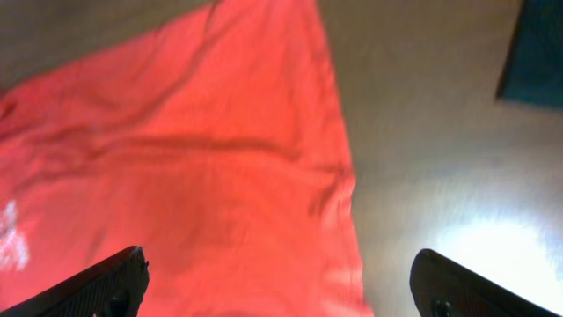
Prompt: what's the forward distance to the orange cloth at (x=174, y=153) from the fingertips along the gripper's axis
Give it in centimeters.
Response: 27.5

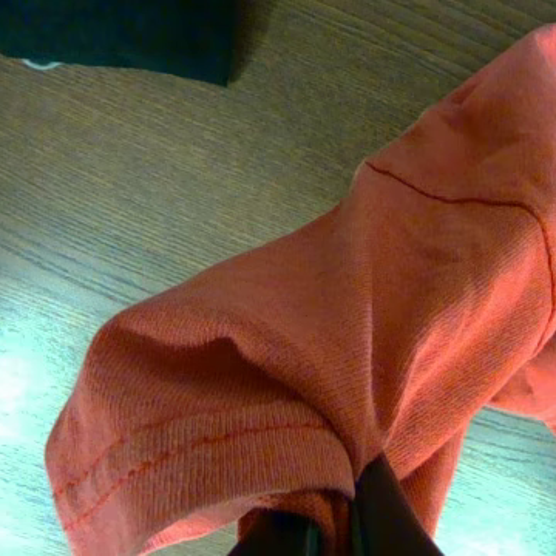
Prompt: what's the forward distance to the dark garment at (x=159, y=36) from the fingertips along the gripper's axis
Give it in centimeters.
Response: 16.5

